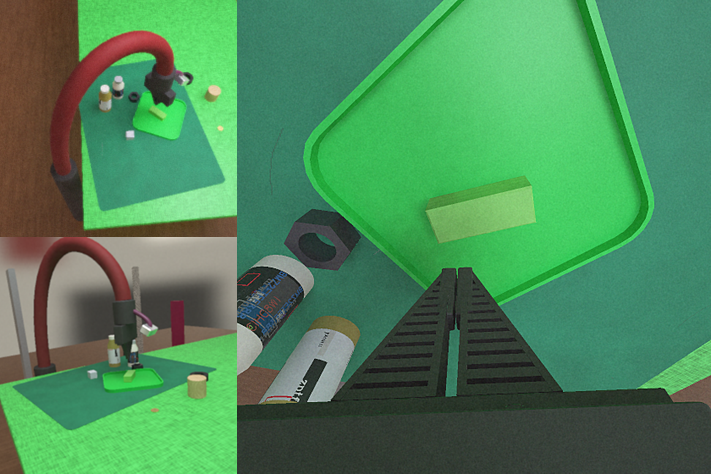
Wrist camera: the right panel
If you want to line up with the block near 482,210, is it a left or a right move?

right

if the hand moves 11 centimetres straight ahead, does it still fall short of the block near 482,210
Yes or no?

no

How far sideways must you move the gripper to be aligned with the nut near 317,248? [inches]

left by 4.4 inches

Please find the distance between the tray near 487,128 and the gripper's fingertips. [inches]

3.6 inches

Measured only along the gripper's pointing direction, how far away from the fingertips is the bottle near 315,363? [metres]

0.023 metres

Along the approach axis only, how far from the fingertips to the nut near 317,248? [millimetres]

62 millimetres

